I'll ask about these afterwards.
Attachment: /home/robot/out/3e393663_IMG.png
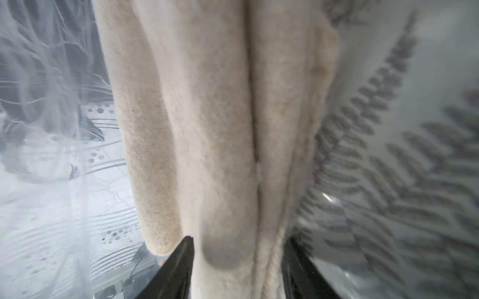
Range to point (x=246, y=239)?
7.9 centimetres
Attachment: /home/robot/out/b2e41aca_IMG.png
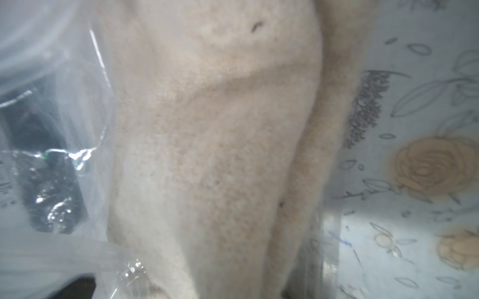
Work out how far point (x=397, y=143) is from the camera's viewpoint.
8.5 centimetres
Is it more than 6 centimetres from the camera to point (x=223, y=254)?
yep
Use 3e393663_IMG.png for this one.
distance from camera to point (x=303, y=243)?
8.6 centimetres
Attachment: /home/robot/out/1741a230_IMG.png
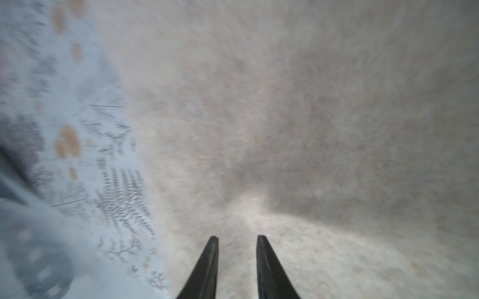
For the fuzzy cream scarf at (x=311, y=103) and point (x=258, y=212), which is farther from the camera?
point (x=258, y=212)
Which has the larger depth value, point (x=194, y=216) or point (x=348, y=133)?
point (x=194, y=216)
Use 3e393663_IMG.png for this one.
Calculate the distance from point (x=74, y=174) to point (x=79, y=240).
24.2 centimetres
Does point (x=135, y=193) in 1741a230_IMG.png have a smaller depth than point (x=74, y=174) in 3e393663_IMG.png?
yep
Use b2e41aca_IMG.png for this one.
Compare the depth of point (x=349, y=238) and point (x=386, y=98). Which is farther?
point (x=349, y=238)
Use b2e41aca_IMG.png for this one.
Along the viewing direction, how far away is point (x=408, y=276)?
9.3 centimetres
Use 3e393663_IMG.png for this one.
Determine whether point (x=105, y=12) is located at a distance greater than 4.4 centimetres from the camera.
yep
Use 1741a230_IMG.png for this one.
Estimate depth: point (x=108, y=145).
21.1 centimetres
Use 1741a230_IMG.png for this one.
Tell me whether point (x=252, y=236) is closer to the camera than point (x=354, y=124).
nope
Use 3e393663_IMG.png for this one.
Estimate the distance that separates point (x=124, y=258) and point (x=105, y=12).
89.2 centimetres
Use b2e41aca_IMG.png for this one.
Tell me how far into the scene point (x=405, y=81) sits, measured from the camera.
8.0 centimetres
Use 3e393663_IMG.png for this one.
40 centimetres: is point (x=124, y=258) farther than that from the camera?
yep
